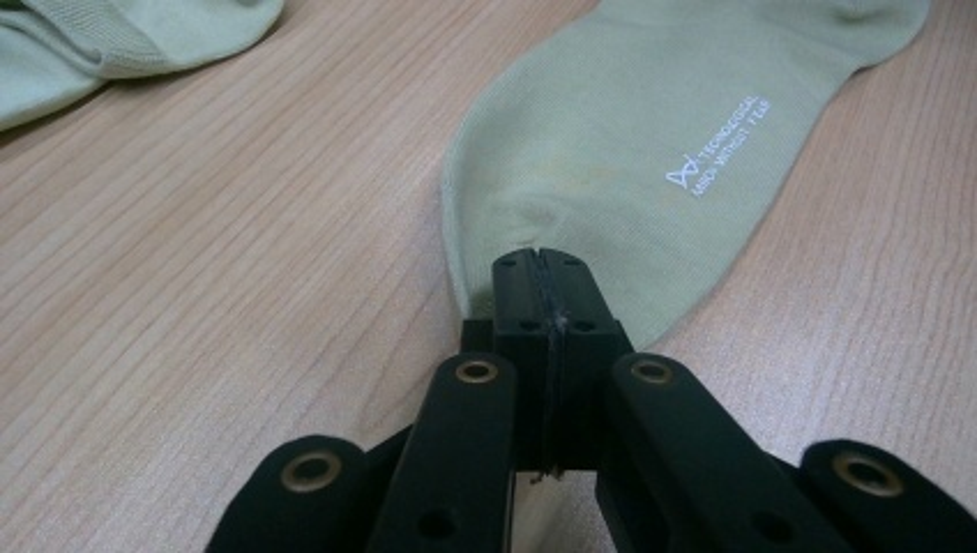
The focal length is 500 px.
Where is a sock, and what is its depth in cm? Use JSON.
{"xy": [630, 141], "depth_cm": 12.9}
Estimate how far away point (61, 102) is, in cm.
15.0
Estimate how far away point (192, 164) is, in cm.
14.0
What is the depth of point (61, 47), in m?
0.152
